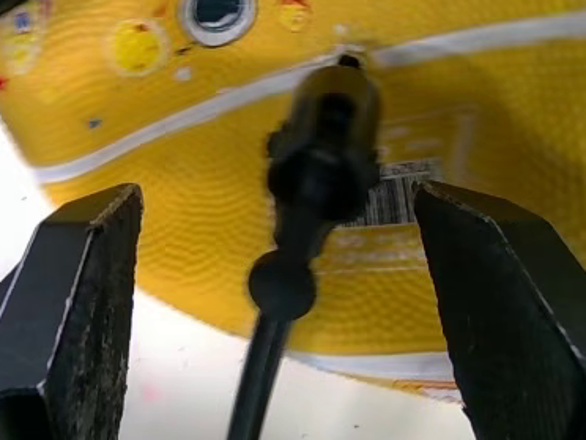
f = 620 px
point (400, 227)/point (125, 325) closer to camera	point (125, 325)
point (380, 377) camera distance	5 in
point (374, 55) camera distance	5 in
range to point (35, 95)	5 in
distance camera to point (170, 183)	6 in
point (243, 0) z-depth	5 in
